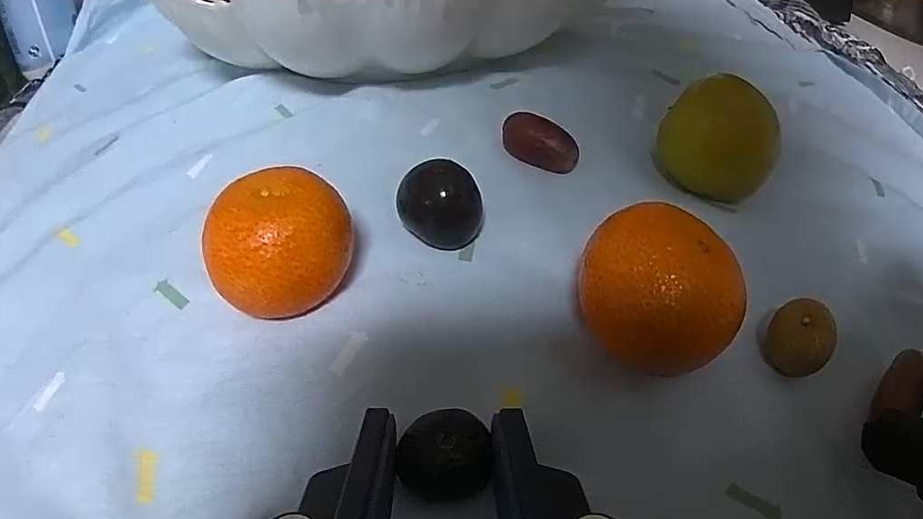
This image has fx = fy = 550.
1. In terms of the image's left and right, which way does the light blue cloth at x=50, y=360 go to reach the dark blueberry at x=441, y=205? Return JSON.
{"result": "right"}
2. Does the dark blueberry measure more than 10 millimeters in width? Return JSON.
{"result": true}
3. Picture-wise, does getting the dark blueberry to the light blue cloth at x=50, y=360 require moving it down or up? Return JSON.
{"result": "down"}
